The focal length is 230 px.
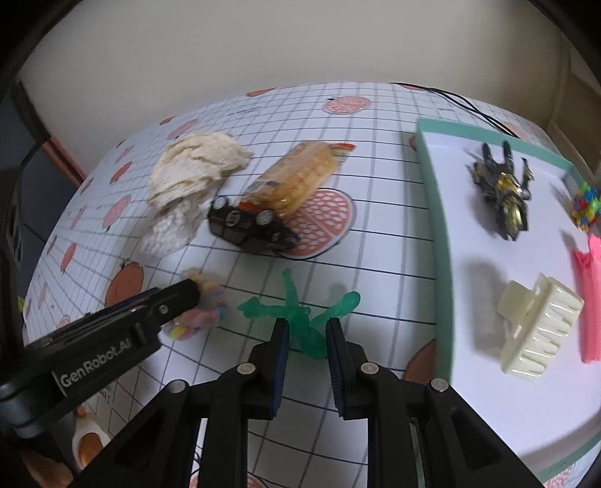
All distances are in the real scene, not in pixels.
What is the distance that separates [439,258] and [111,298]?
297mm

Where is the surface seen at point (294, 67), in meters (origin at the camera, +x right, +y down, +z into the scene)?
(-0.022, -0.411, 0.349)

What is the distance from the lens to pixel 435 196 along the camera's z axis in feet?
0.431

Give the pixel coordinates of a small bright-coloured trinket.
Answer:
(586, 204)

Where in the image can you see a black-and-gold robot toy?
(503, 195)

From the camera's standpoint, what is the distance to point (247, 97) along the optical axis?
13.75 inches

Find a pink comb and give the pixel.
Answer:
[590,300]

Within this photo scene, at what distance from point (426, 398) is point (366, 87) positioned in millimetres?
402

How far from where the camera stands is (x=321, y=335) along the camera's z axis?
0.411 feet

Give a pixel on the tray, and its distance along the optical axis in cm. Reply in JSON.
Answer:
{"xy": [436, 232], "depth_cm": 13.3}

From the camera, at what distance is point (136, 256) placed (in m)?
0.199

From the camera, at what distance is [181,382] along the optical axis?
0.213ft

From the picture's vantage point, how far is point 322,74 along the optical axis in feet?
1.162

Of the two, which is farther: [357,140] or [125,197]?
[125,197]

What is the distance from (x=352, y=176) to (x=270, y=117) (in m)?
0.186

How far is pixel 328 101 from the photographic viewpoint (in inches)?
10.77

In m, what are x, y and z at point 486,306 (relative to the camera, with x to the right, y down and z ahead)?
(0.113, 0.026, 0.109)

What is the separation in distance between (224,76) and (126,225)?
0.423 m

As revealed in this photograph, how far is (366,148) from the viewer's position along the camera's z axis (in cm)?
20.0

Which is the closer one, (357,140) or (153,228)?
(153,228)
